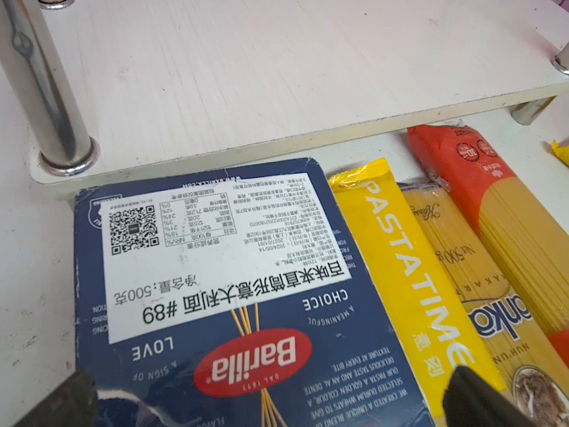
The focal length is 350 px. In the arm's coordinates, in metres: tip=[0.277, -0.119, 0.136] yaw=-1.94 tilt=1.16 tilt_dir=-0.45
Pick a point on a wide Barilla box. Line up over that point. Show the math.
Wide Barilla box: at (240, 350)
Going straight down, the gripper lands at: (243, 423)
Offset right in the image ~ -0.003 m
Offset up in the image ~ 0.025 m
Image right, in the arm's axes = (cos(yaw), sin(yaw)) = (cos(-1.94), sin(-1.94)) = (-0.361, -0.933)
Image up, in the arm's axes = (-sin(yaw), cos(yaw)) = (0.933, -0.361)
Move = offset right * image right + offset up * image up = -0.003 * (-0.361, -0.933) + 0.025 * (0.933, -0.361) = (0.024, -0.006) m
Goal = tip + move = (0.277, -0.119) + (0.024, -0.006) = (0.301, -0.125) m
Length of the move = sqrt(0.024**2 + (-0.006)**2) = 0.025 m
Lined up to begin with (within 0.02 m)? 0.025 >= 0.02, so no
